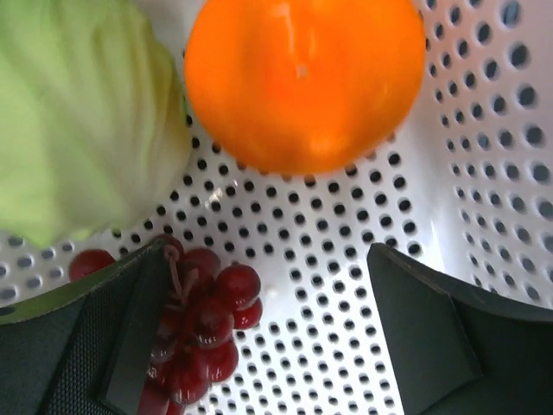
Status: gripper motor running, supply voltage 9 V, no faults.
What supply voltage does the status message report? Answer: 9 V
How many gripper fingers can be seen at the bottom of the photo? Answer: There are two gripper fingers in view.
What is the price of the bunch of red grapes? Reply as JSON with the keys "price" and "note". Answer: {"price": null, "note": "The price can't be told from the photo."}
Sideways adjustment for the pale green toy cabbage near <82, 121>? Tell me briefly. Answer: 57 mm to the left, more or less.
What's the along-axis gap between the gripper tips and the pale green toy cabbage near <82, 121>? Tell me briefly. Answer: 7 mm ahead.
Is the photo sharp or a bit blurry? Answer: The photo is a bit blurry, with soft edges on the objects.
